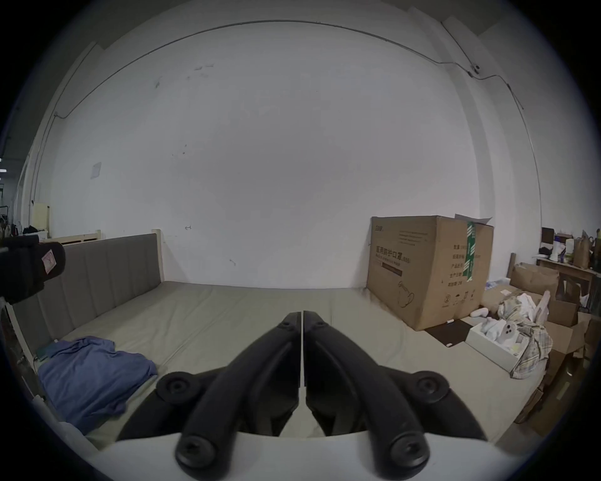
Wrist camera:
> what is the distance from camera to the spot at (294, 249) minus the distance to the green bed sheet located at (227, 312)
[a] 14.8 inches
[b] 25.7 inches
a
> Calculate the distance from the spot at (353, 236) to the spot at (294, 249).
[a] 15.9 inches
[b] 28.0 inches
a
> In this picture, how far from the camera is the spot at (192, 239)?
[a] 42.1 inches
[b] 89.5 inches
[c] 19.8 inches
a
